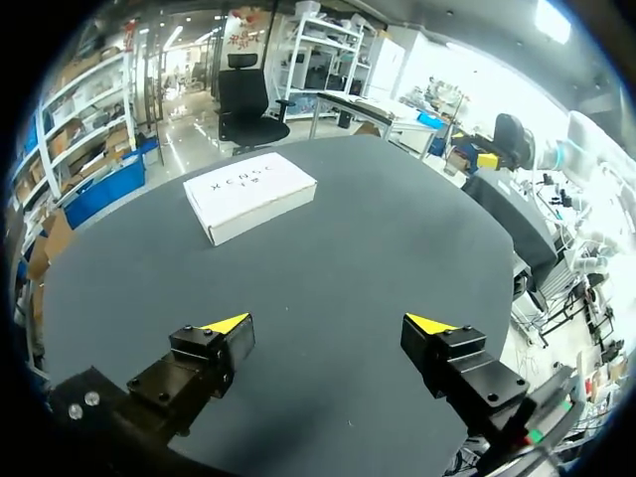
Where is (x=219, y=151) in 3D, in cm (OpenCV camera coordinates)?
(-115.7, -100.9, 186.6)

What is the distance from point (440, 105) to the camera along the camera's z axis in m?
3.210

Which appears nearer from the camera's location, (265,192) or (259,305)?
(259,305)

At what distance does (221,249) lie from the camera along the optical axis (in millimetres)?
276

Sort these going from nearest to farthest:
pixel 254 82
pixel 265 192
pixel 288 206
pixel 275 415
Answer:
pixel 275 415
pixel 265 192
pixel 288 206
pixel 254 82

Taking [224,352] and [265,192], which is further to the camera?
[265,192]

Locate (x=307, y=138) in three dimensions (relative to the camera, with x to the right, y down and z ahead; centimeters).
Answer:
(-24.7, -134.4, 238.0)

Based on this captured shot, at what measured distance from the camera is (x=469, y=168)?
309.6cm

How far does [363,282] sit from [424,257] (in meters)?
0.142

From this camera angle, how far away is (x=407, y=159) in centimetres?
65.3

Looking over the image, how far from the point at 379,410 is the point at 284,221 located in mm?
307

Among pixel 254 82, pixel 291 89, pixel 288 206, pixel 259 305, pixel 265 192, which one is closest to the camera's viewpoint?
pixel 259 305

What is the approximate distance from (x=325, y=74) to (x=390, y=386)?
10.804 feet

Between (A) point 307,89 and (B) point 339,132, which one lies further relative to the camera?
(B) point 339,132

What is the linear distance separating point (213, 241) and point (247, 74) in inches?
71.95

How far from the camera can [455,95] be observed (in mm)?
2858

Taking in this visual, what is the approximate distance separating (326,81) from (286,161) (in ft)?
9.589

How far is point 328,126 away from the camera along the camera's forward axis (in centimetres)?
296.4

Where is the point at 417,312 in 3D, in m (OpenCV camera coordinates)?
(0.131, 0.097, 0.273)

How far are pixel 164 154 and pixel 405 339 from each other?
275.0 centimetres

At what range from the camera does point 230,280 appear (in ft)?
0.822

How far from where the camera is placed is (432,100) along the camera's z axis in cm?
326.5

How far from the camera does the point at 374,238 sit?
354mm
